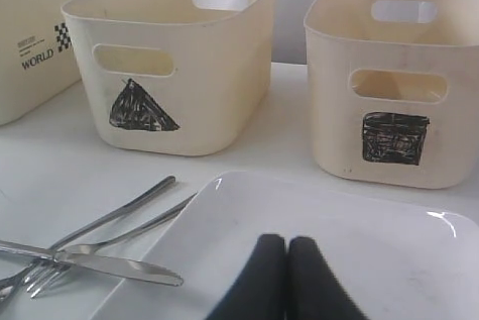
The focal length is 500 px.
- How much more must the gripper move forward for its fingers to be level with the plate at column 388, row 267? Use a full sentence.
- The approach-axis offset between the TCP and the plate at column 388, row 267 is 20.6 cm.
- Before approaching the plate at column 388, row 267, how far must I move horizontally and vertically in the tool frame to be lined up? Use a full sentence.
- It's 7.8 cm to the right and 14.4 cm down in the gripper's frame.
